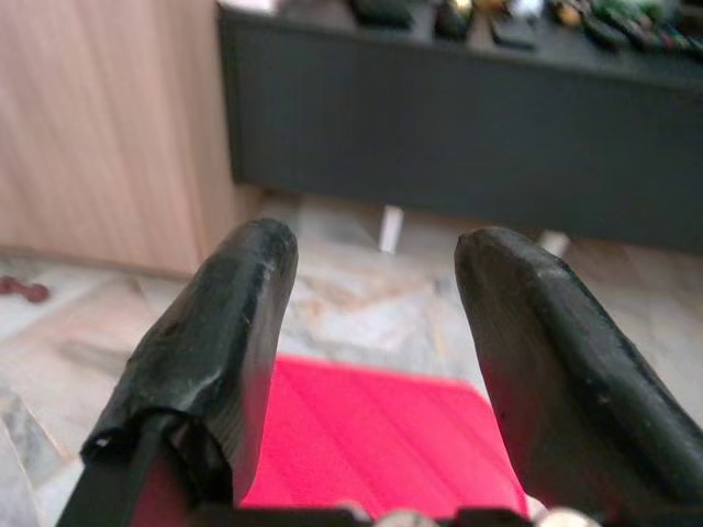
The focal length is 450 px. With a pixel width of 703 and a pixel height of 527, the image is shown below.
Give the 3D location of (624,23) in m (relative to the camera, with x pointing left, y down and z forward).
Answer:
(-0.559, -0.477, 0.881)

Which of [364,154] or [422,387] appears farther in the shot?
[364,154]

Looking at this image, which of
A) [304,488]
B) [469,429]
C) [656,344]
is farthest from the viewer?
[656,344]

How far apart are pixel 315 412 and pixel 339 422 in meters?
0.022

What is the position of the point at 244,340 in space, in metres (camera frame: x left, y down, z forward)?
(0.014, 0.011, 0.060)

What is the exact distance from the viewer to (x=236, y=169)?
3.020ft

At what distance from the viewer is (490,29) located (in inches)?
31.98

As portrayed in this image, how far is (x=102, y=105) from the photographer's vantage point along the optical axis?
2.205ft

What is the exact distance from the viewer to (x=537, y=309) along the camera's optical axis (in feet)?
0.214

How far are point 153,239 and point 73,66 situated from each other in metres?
0.329

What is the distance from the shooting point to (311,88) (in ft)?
2.641

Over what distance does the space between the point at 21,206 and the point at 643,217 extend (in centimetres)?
122.6

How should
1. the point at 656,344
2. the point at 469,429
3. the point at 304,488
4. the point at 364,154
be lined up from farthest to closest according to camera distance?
the point at 656,344 > the point at 364,154 > the point at 469,429 > the point at 304,488

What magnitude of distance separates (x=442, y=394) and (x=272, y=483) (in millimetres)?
160

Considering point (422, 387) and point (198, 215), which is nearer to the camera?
point (422, 387)

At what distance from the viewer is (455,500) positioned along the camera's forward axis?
12.79 inches

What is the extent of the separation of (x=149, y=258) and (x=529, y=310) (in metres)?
0.934

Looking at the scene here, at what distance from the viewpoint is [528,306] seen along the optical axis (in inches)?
2.63

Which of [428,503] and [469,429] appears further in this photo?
[469,429]

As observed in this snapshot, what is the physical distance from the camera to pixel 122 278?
3.248 ft

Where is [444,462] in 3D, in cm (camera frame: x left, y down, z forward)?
(-7.6, 16.0, 34.4)

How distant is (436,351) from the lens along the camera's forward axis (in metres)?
0.949

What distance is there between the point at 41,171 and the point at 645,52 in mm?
1117
